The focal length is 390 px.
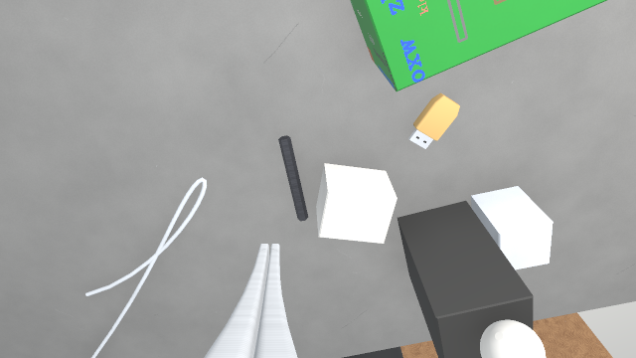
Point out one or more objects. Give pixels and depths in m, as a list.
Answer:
- box (460, 278): 0.236 m
- plug (434, 120): 0.256 m
- block (355, 204): 0.249 m

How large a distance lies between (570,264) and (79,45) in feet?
1.313

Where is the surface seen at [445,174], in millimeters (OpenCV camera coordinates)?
(93, -3, 287)

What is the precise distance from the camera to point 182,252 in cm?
31.1

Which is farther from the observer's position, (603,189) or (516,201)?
(603,189)

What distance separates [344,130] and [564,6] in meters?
0.138

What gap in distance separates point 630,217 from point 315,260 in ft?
0.830

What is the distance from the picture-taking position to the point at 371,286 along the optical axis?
1.107 ft

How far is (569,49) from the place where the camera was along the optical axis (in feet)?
0.812

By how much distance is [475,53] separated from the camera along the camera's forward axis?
175 mm

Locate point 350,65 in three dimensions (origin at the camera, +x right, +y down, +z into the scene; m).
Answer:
(0.020, -0.071, 0.246)

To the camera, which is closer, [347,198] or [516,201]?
[347,198]

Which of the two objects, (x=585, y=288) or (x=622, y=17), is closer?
(x=622, y=17)

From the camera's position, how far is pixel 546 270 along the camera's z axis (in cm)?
33.7

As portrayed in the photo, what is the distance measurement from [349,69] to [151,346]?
11.94 inches

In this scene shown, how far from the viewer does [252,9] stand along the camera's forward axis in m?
0.228

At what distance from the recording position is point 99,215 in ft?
0.955

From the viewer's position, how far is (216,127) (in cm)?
26.2
